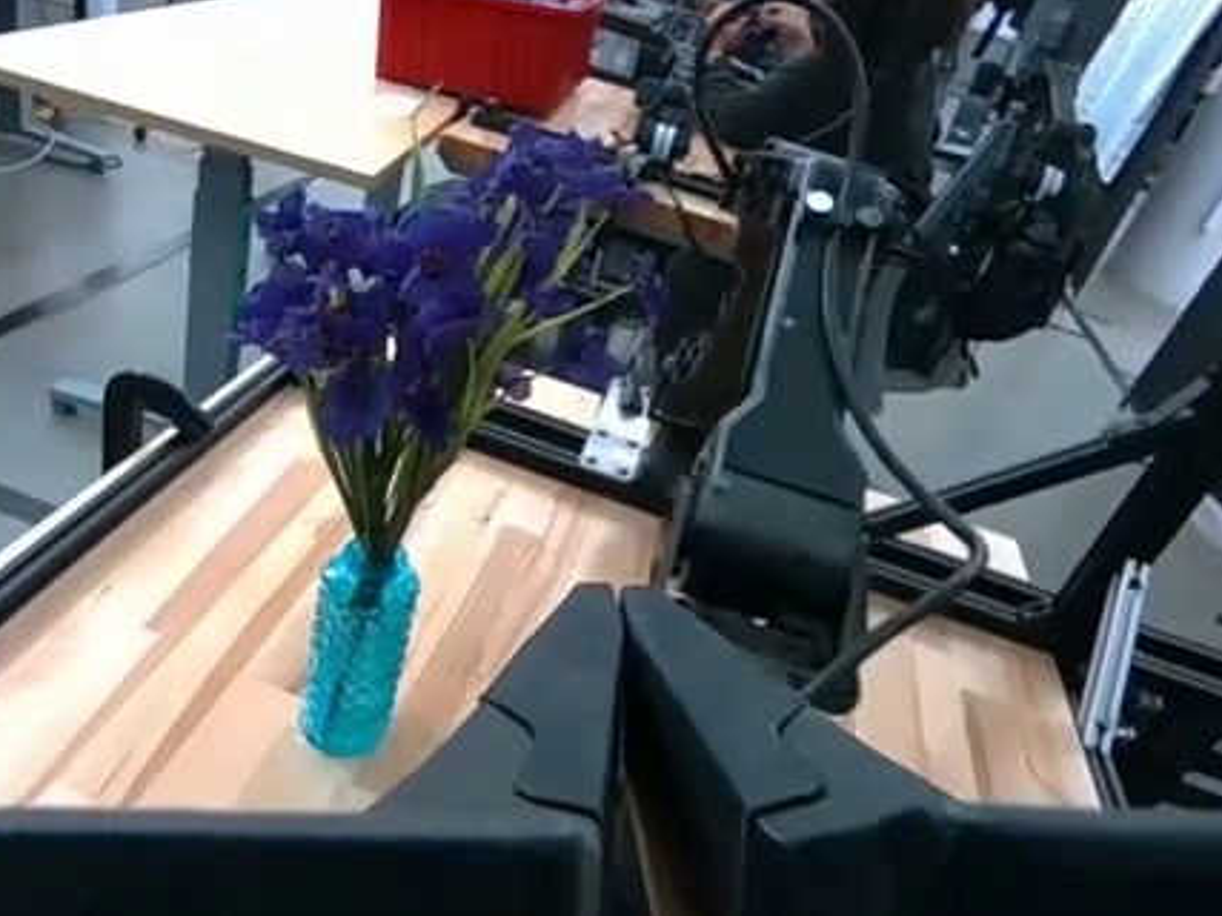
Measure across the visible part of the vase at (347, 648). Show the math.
True size ≈ 5.4 cm
Edge pixels: (309, 642), (405, 658)
Size in the image = √((405 - 309)² + (658 - 642)²) = 97 px
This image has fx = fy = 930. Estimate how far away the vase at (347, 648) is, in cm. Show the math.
Depth = focal length · true size / size in the image = 930 · 5.4 / 97 = 51.8 cm
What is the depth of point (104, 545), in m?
0.640
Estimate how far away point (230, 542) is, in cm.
67.3
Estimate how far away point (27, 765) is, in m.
0.494
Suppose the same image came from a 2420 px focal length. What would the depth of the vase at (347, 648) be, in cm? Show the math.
Depth = focal length · true size / size in the image = 2420 · 5.4 / 97 = 134.7 cm
